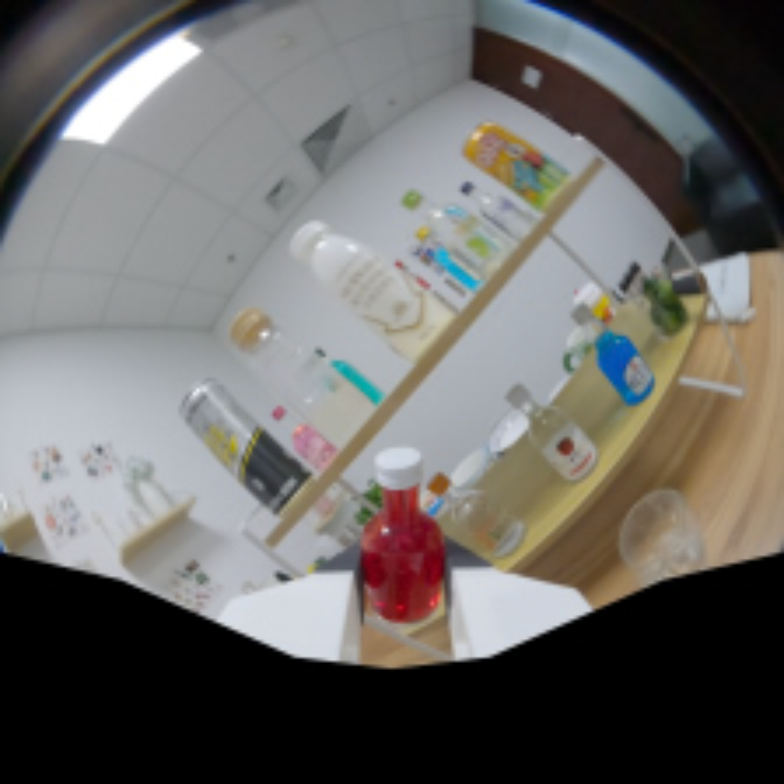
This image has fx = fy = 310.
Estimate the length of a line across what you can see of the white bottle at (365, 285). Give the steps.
Real size ≈ 4.6 cm
Edges: (347, 307), (387, 262)
Size in pixels = sqrt((387 - 347)^2 + (307 - 262)^2) = 60 px
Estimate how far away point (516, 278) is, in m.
1.87
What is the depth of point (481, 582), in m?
0.08
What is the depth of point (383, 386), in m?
2.08
